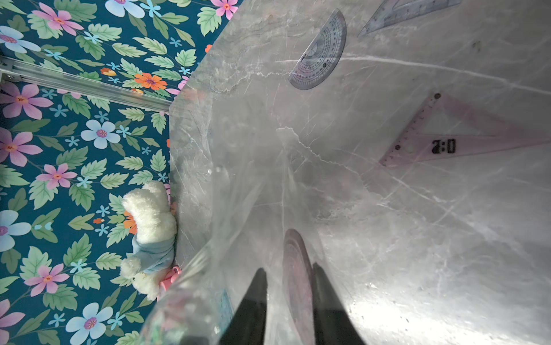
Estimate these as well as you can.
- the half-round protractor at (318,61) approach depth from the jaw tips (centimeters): 22
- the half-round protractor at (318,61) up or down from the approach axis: up
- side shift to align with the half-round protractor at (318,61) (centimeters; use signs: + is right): 4
